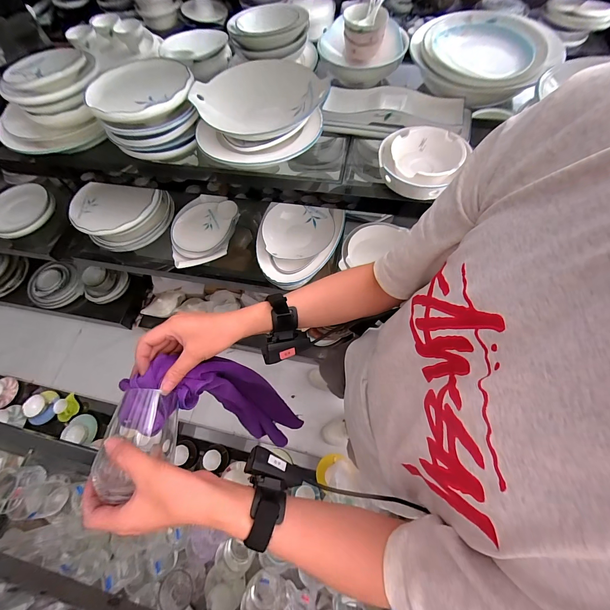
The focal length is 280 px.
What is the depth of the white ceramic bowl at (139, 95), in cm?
66.8
